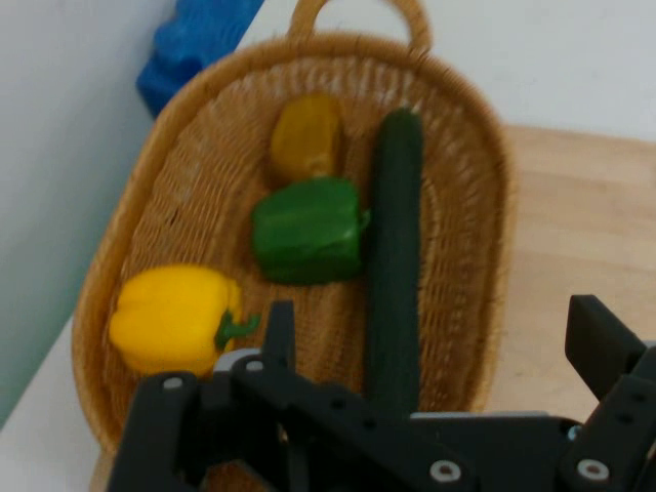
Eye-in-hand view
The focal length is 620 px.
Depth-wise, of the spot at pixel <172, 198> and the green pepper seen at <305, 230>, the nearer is the green pepper seen at <305, 230>.
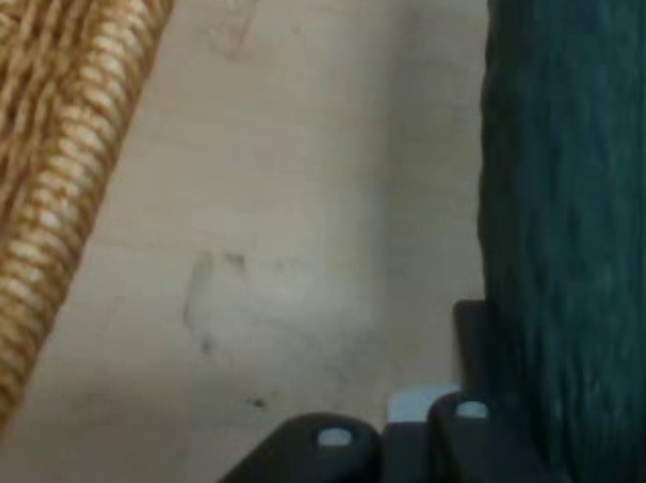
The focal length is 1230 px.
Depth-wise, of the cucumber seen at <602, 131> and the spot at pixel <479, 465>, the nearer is the spot at pixel <479, 465>.
